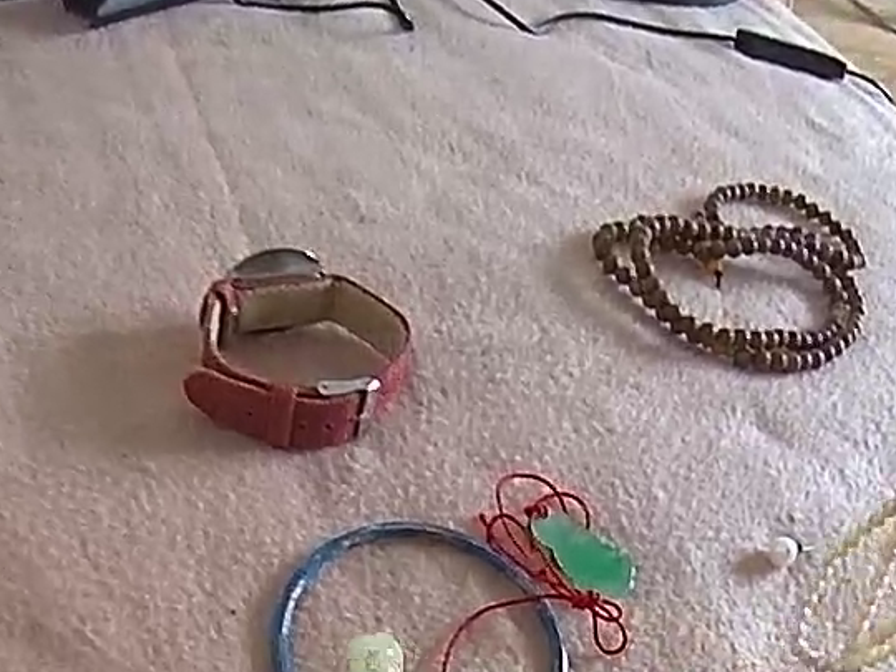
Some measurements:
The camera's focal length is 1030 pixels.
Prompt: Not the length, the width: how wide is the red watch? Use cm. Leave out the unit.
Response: 5.9

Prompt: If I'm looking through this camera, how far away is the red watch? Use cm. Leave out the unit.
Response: 28.7

